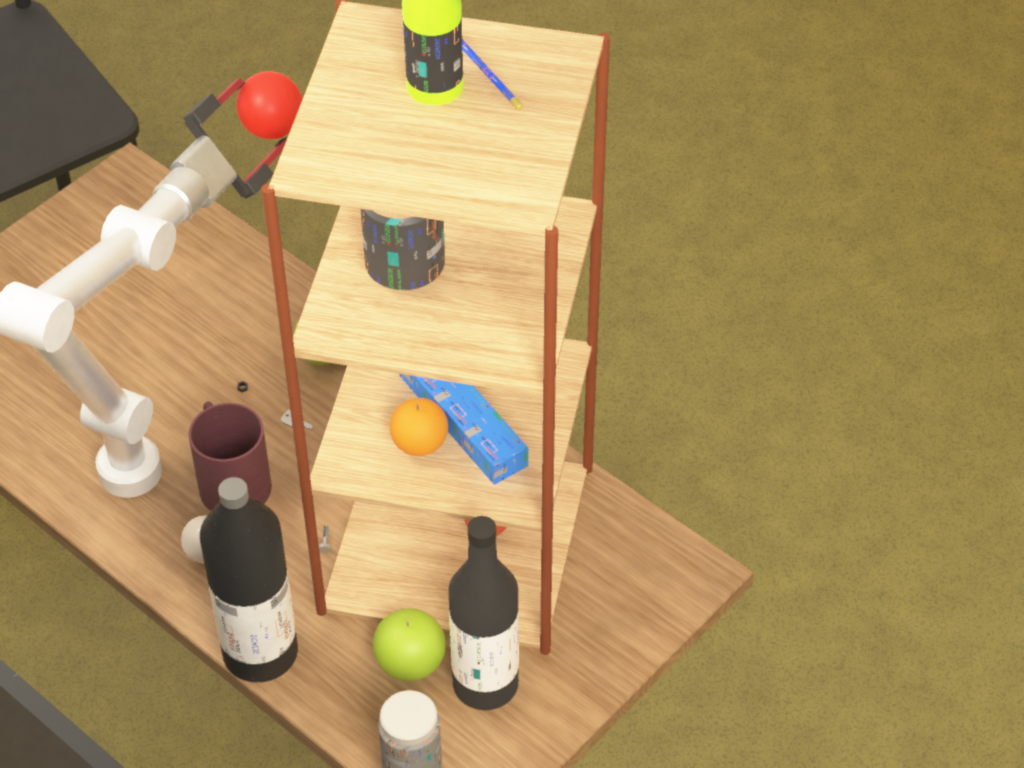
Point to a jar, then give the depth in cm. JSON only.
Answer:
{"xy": [410, 732], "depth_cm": 228.6}

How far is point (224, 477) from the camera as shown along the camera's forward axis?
2.59m

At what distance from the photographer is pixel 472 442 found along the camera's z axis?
93.47 inches

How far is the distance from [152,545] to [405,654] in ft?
1.23

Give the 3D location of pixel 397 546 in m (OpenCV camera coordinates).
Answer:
(-0.137, 0.195, 2.611)

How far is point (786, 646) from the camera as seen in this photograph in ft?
11.63

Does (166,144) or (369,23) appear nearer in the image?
(369,23)

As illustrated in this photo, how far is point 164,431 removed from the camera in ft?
8.97

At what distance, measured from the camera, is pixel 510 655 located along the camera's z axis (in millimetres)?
2411

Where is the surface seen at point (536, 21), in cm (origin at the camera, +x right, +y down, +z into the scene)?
(5.1, -75.3, 452.8)

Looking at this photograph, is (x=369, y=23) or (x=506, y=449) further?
(x=506, y=449)

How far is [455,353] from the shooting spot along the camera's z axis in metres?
2.20

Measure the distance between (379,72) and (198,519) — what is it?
69.6cm

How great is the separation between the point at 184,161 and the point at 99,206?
458 millimetres

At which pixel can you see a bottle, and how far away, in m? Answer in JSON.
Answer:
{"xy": [484, 623], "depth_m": 2.338}

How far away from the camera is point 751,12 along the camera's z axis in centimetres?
454.3

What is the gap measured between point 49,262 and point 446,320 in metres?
0.90

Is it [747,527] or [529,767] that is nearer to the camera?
[529,767]

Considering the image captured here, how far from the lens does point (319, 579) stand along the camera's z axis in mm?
2501
